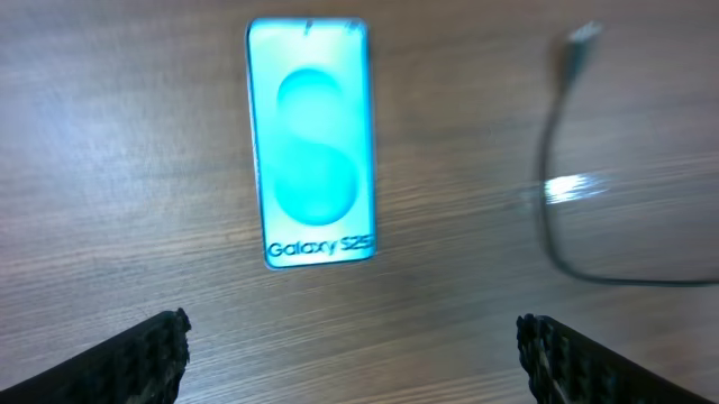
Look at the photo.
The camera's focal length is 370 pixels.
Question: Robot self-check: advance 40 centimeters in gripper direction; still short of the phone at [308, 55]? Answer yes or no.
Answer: No

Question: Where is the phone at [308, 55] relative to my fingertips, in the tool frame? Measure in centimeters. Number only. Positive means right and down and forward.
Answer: -3, -6, 16

